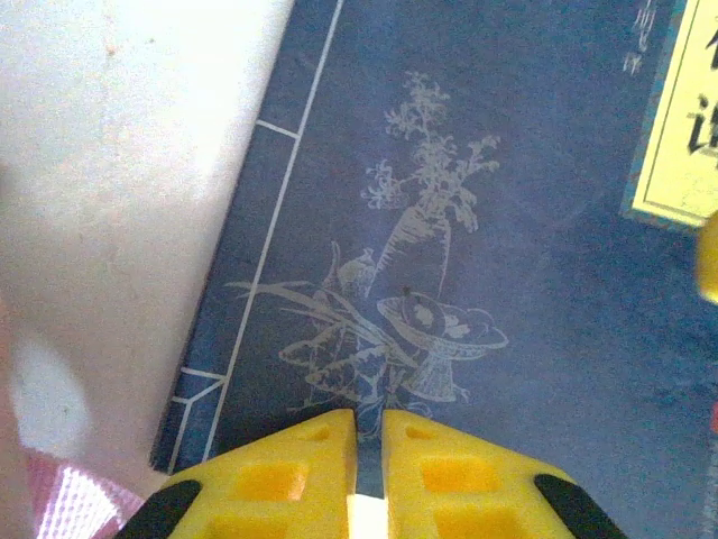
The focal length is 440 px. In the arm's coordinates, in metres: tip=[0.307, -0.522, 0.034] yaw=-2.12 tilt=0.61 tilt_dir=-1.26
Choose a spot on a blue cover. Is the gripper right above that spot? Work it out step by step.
Blue cover: at (505, 225)
Going straight down, the gripper lands at: (367, 433)
Offset right in the image ≈ 0.032 m
Offset up in the image ≈ 0.044 m
Image right, in the arm's axes = (cos(yaw), sin(yaw)) = (cos(-2.12), sin(-2.12)) = (-0.522, -0.853)
Image up, in the arm's axes = (-sin(yaw), cos(yaw)) = (0.853, -0.522)
Move = offset right * image right + offset up * image up = 0.032 * (-0.522, -0.853) + 0.044 * (0.853, -0.522) = (0.021, -0.050) m
Target = tip + move = (0.307, -0.522) + (0.021, -0.050) = (0.328, -0.572) m
Distance to move = sqrt(0.021^2 + (-0.050)^2) = 0.054 m
Lined up (within 0.02 m)? 0.054 >= 0.02, so no
